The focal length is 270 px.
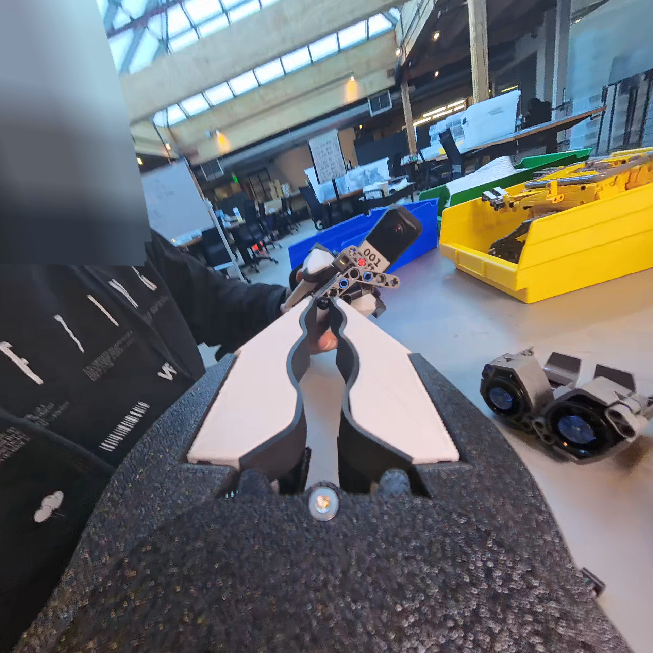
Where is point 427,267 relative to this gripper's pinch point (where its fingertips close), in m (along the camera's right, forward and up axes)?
(0.199, 0.389, 0.102)

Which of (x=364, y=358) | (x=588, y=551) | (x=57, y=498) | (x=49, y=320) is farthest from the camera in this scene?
(x=49, y=320)

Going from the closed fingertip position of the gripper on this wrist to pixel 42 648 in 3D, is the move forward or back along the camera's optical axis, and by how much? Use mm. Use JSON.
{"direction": "back", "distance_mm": 114}

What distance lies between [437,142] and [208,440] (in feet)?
19.09

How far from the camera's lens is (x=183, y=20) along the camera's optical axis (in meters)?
4.47

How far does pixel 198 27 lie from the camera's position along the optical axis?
4.61 metres

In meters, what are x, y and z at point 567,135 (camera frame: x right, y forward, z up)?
(3.895, 4.435, 3.097)

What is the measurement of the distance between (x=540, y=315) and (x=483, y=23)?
6062 millimetres

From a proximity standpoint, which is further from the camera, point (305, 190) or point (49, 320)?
point (305, 190)

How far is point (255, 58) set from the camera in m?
4.17

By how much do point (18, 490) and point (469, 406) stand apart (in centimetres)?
25.2

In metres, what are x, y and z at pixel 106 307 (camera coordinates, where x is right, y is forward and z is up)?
(-0.215, 0.268, 0.018)

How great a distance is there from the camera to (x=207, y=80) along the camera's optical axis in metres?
4.17

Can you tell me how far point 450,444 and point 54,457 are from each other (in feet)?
0.81

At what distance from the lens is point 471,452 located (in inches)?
2.54

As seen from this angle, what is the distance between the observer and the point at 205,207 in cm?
271.3

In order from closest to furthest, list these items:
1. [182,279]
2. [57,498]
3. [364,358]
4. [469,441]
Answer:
[469,441], [364,358], [57,498], [182,279]

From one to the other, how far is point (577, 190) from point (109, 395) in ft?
1.72

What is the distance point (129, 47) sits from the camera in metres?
4.42

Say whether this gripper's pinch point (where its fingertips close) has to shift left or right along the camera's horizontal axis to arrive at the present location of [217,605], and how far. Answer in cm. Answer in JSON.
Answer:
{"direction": "left", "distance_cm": 1.6}

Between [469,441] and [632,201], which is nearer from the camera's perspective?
[469,441]

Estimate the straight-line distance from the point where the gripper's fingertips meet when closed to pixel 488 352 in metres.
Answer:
0.21

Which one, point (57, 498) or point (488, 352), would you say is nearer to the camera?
point (57, 498)

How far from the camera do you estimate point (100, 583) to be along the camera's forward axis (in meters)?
0.04

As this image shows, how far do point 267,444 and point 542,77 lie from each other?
7.56m

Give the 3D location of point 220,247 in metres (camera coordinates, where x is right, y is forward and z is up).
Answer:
(-1.394, 3.605, 1.040)

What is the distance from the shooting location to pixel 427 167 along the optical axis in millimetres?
4250
